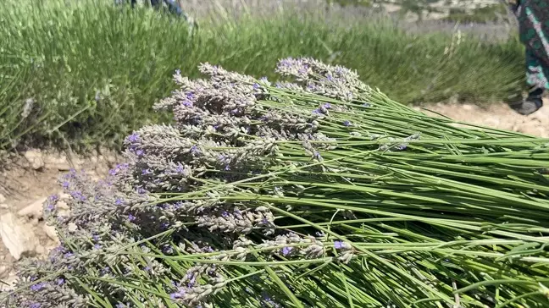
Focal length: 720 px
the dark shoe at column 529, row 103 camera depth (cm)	490
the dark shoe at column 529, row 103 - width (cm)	11
